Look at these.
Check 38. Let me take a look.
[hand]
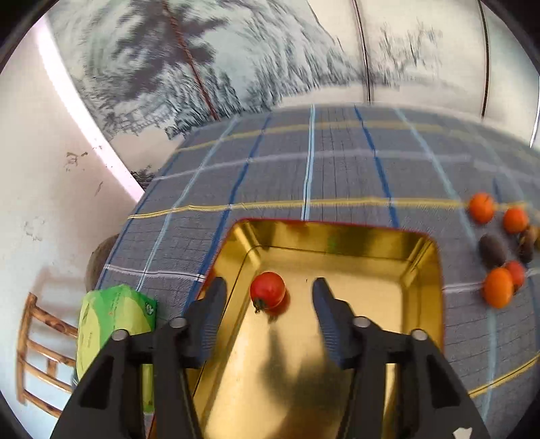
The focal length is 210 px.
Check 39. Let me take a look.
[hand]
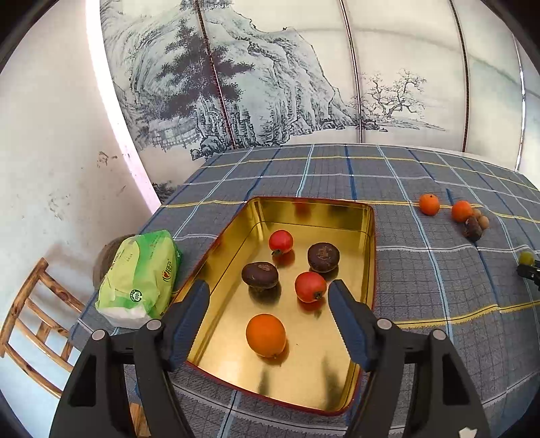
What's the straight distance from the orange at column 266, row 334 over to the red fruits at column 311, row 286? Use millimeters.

~66 mm

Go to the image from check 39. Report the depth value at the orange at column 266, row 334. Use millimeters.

~158 mm

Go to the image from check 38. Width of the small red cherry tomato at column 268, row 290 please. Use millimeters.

~30 mm

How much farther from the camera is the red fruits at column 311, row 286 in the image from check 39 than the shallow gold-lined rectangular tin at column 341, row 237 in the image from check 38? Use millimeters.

28 mm

